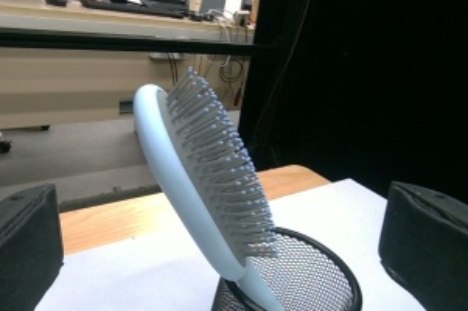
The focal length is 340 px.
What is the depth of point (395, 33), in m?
1.15
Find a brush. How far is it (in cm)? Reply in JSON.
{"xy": [193, 146], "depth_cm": 15.0}
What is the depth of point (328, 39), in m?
1.32
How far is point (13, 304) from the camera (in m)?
0.07
